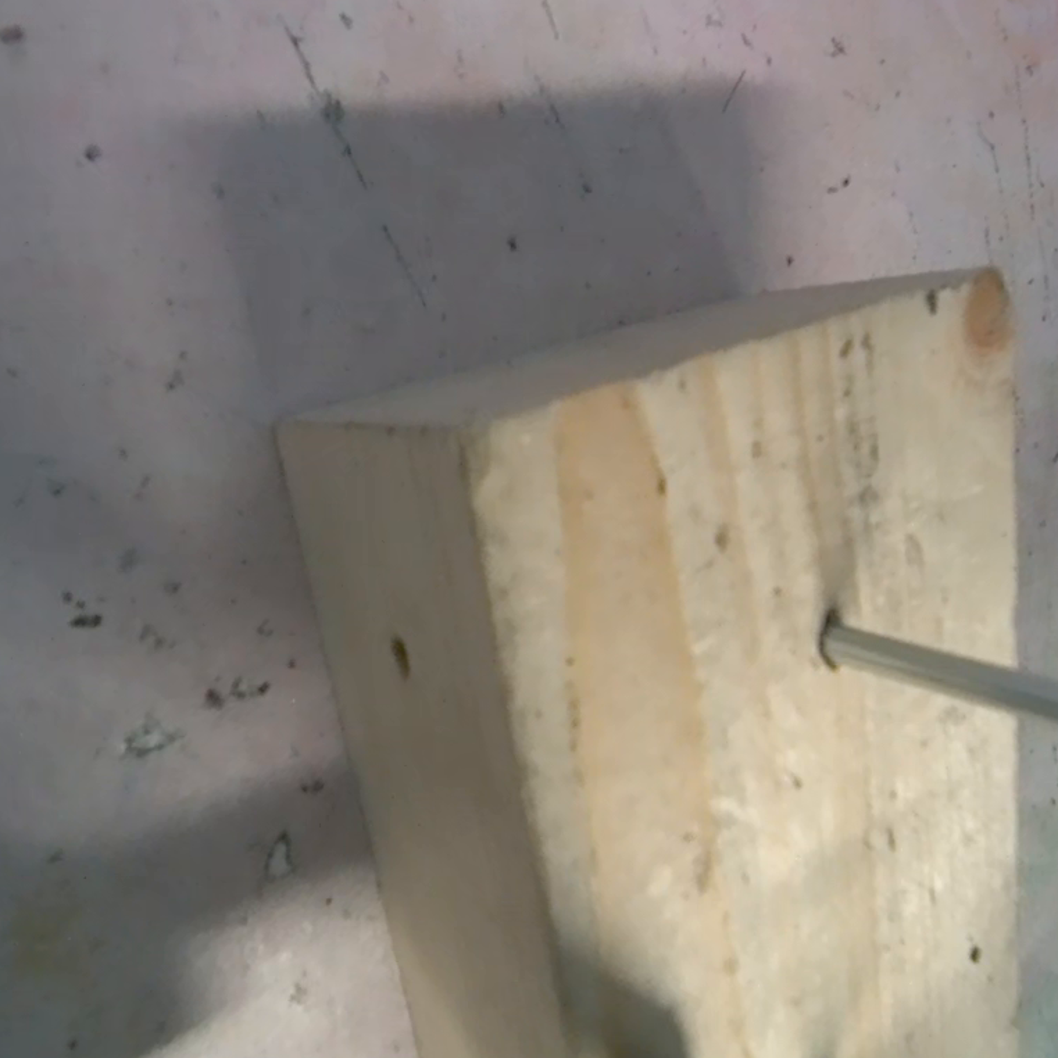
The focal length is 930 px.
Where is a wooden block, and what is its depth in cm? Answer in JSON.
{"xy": [694, 836], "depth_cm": 9.1}
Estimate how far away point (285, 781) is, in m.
0.108
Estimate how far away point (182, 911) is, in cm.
10.3
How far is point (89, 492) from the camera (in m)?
0.093
